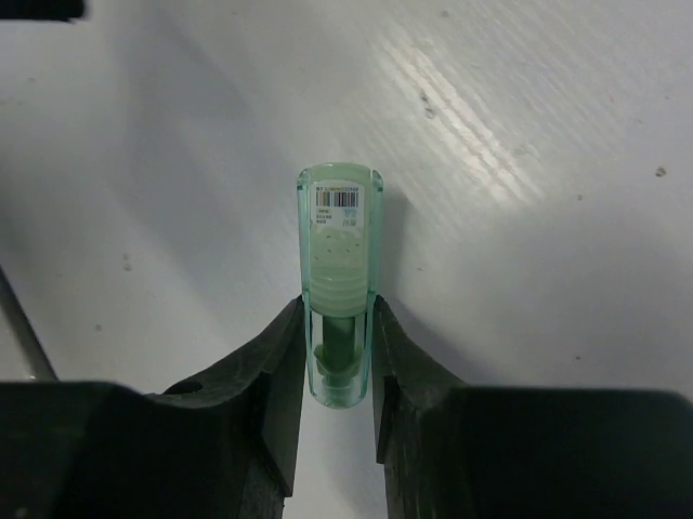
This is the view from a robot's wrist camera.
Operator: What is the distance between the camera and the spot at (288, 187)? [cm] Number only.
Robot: 17.4
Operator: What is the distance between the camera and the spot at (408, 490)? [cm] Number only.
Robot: 6.2
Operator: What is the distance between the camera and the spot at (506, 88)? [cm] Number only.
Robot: 14.2
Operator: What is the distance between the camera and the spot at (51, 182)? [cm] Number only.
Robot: 22.7
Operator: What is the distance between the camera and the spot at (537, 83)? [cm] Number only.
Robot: 13.8
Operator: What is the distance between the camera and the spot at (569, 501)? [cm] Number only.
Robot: 2.9
